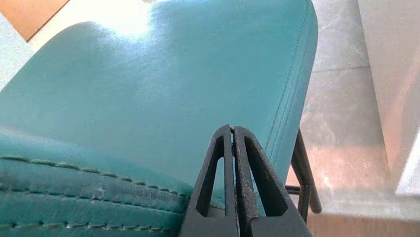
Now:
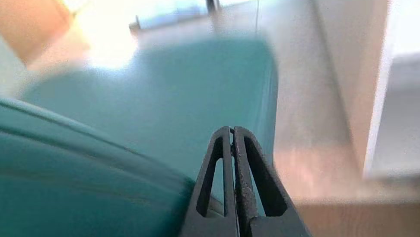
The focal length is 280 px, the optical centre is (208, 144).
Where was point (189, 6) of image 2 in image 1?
out of view
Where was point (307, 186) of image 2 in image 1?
[327, 193]
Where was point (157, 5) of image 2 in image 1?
out of view
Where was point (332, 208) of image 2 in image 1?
[354, 223]
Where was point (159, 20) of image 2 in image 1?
out of view
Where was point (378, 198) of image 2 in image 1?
[409, 216]
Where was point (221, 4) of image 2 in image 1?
out of view
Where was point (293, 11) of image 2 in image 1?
out of view
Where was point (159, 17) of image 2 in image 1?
out of view
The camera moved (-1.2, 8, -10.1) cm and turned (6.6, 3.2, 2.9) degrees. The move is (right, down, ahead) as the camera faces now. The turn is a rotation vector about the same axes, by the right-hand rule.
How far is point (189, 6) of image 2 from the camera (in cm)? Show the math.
Same point in image 1: out of view, so can't triangulate
Depth by eye ~ 216.7 cm
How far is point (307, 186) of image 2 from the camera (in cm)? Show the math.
Same point in image 1: (327, 193)
Lens distortion: small
Without the rotation = (327, 193) rotated by (-6.6, -3.2, -2.9) degrees = (315, 220)
Parallax in y = 220 - 186 = 34 px
Pixels from centre = 220 - 144 = 76 px
Depth = (focal length * move down - pixels from centre * move ahead) / parallax = (280 * 8 - 76 * (-10.1)) / 34 = (2240 - (-767.6)) / 34 = 3007.6 / 34 = 88.5 cm
